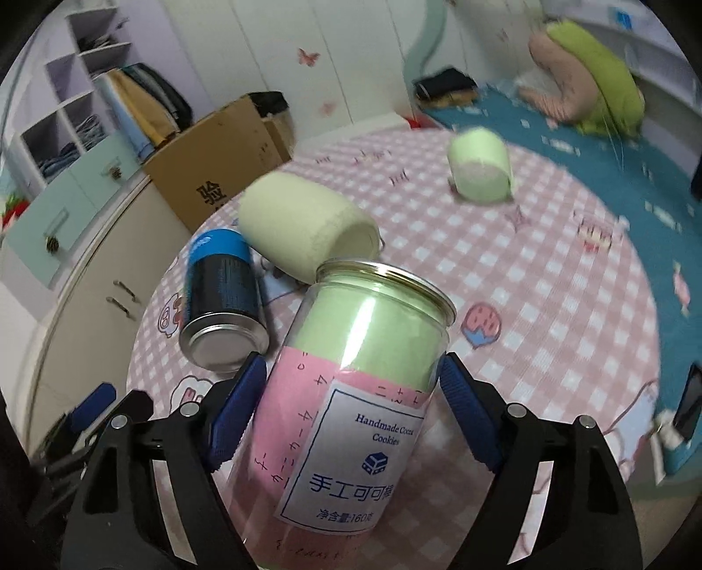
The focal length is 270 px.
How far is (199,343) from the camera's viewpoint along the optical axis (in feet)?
0.499

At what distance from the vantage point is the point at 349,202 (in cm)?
17.8

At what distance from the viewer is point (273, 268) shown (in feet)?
0.838

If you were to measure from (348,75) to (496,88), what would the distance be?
0.911 m

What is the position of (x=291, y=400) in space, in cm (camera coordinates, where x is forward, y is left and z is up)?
(8.5, 2.0, -3.9)

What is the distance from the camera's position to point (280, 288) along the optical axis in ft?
0.772

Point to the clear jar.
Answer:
[351,395]

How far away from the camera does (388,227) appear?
0.793 ft

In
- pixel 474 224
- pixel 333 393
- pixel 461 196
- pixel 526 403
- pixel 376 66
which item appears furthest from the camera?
pixel 376 66

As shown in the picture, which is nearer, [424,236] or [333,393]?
[333,393]

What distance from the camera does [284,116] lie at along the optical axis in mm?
1297

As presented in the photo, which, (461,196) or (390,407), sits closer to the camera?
(390,407)

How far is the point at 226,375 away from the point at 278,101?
142.1 centimetres

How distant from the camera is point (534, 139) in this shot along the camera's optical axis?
0.763 m

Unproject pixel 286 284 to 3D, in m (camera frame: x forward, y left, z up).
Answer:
(0.236, 0.058, 0.001)

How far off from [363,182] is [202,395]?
10.98 inches

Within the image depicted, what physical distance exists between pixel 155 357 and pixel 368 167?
344mm

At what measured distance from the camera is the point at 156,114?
2.665ft
